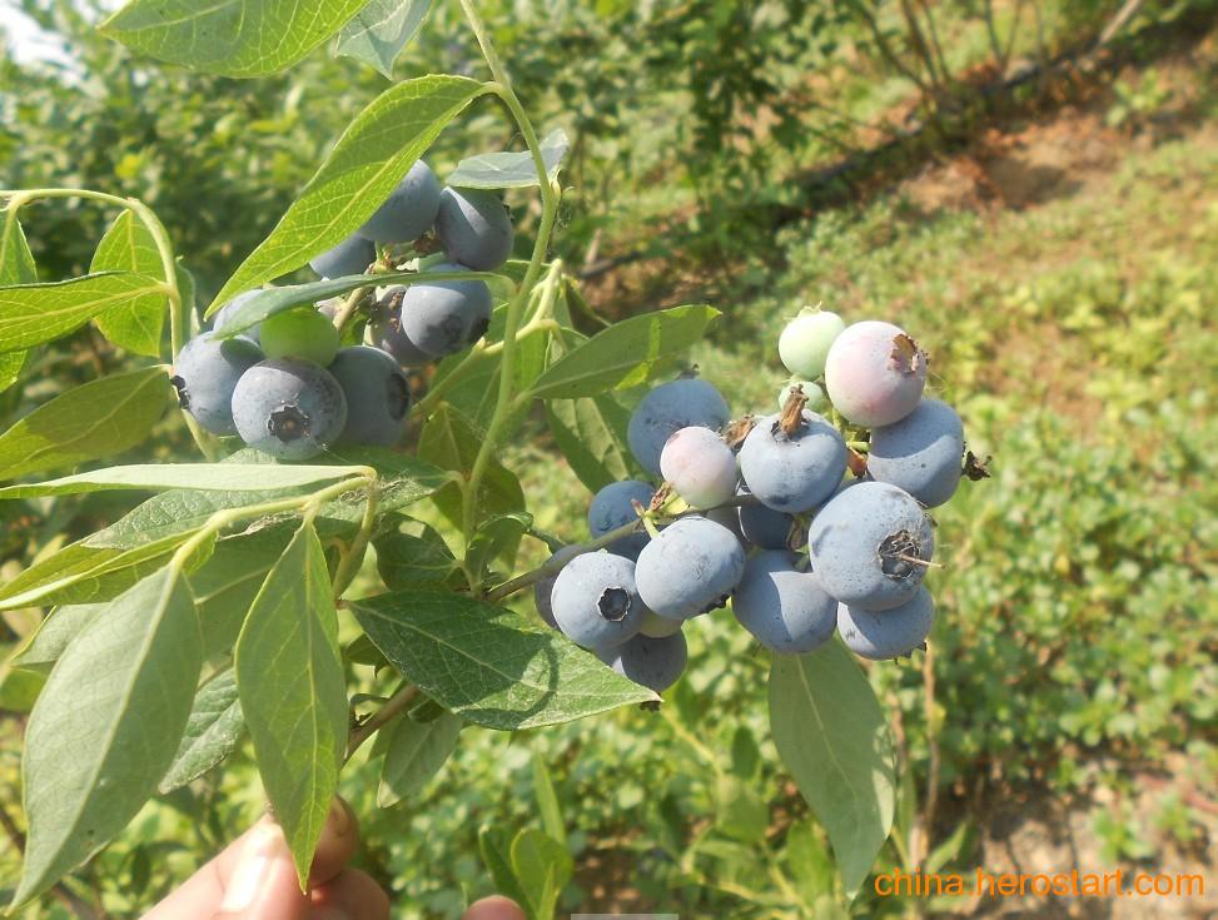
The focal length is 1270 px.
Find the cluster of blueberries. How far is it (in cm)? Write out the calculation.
Pixel: (771, 512)
Edges: (565, 632), (948, 407)
Size in pixels = sqrt((948 - 565)^2 + (632 - 407)^2) = 444 px
True size: about 6.2 cm
Depth = focal length * true size / size in pixels = 1270 * 6.2 / 444 = 17.7 cm
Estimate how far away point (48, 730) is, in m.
0.14
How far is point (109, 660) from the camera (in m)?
0.15
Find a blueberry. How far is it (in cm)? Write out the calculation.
Pixel: (871, 546)
Edges: (861, 607), (881, 482)
Size in pixels = sqrt((881 - 861)^2 + (607 - 482)^2) = 127 px
True size: about 1.7 cm
Depth = focal length * true size / size in pixels = 1270 * 1.7 / 127 = 17.0 cm
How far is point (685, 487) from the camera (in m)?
0.18
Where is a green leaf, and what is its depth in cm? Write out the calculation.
Pixel: (296, 692)
Edges: (298, 530), (301, 885)
Size in pixels = sqrt((301 - 298)^2 + (885 - 530)^2) = 355 px
True size: about 4.5 cm
Depth = focal length * true size / size in pixels = 1270 * 4.5 / 355 = 16.1 cm
